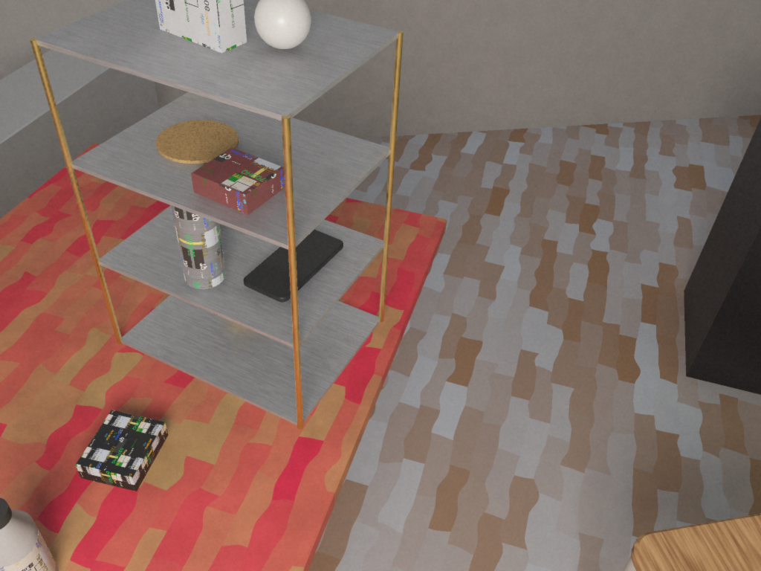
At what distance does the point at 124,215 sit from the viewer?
1.285 m

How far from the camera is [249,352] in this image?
103.8 cm

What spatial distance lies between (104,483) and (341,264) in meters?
0.407

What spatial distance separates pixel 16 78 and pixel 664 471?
204.2 cm

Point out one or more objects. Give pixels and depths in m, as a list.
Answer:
- ball (282, 22): 0.715 m
- can (199, 249): 0.865 m

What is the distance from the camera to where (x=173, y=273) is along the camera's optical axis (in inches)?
36.78

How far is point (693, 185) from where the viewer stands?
286.1 centimetres

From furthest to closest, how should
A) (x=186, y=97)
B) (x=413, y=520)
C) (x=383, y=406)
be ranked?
(x=383, y=406)
(x=413, y=520)
(x=186, y=97)

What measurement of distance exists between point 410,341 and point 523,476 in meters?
0.537

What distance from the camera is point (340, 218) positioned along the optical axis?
130.8 centimetres

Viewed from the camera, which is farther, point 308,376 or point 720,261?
point 720,261

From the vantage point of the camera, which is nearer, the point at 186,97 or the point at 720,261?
the point at 186,97

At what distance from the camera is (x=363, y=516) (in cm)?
168.8

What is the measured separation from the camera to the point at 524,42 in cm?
287.5

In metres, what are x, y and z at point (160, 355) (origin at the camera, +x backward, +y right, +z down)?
(-1.026, -0.320, 0.102)

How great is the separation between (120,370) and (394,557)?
0.882 metres

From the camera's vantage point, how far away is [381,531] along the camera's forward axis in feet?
5.444

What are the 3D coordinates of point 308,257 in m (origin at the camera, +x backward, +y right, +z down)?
(-0.958, -0.098, -0.038)
